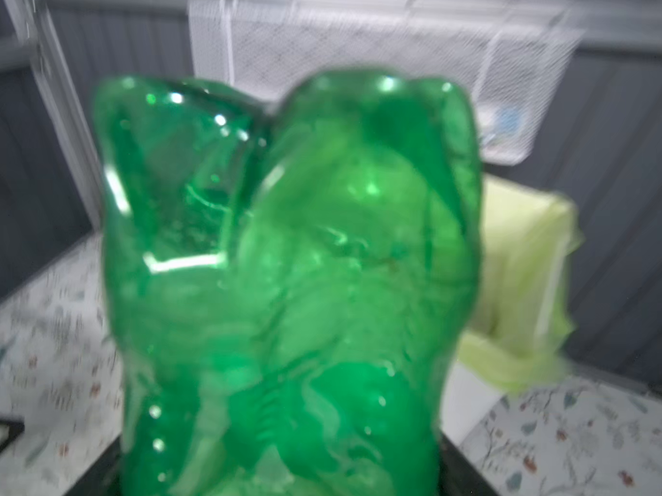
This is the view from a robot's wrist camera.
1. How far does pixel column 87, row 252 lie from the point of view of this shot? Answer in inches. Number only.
26.2
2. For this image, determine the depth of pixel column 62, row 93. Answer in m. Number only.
0.590
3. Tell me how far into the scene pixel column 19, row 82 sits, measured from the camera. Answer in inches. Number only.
20.8
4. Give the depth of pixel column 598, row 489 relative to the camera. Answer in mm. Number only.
484
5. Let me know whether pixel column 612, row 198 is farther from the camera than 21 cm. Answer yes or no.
yes
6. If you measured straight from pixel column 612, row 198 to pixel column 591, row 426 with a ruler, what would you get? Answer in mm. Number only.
308
